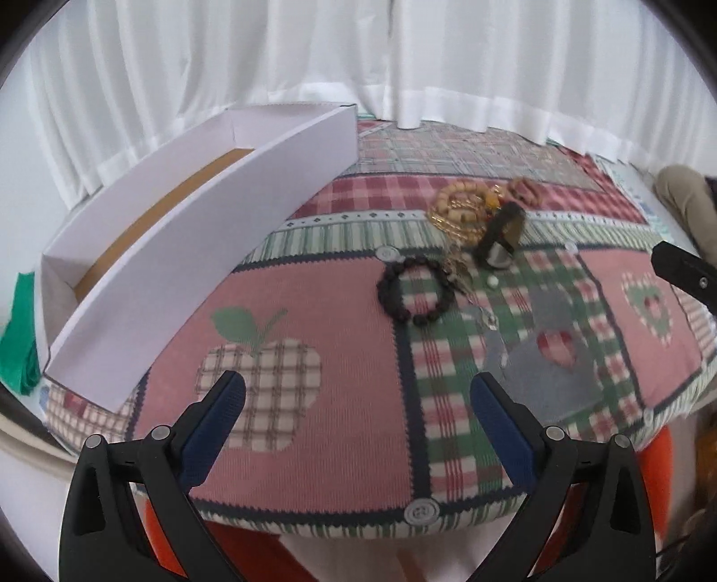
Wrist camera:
Input: What is the distance between the camera and point 193,382 in m? A rough figure will do. Number only.
Output: 0.20
Input: camera distance: point 265,230 less than point 272,436?
Output: no
Input: which one is more distant point 444,116 or point 439,340
Output: point 444,116
